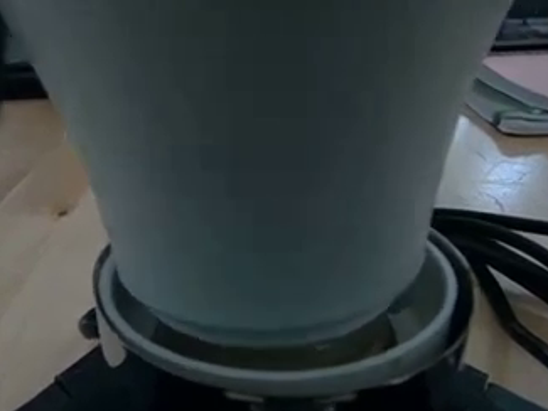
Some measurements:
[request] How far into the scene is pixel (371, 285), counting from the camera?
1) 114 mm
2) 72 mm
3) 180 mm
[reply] 2
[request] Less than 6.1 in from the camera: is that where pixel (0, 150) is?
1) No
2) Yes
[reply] 1
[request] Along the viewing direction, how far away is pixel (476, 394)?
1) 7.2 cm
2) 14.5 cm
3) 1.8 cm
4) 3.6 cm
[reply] 1
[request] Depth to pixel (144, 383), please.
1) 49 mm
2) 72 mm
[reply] 2
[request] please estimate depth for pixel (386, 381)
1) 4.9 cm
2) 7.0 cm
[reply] 2
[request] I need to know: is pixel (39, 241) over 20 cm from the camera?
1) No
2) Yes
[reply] 2
